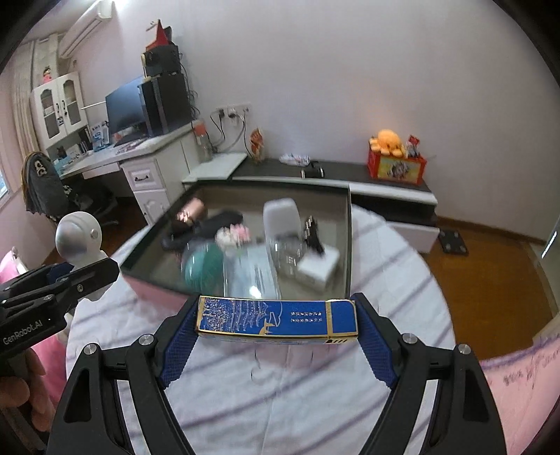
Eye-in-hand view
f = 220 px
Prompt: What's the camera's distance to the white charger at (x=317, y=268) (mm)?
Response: 251

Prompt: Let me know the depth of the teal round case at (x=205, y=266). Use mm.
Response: 240

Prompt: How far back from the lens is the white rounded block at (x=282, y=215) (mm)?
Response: 294

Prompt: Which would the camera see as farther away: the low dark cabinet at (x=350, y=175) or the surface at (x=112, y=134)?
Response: surface at (x=112, y=134)

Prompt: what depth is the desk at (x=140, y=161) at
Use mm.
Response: 948

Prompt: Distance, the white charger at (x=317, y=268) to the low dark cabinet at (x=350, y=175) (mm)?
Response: 1047

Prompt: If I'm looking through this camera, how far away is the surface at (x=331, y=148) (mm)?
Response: 1258

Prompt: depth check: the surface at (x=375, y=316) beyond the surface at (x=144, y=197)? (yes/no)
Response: No

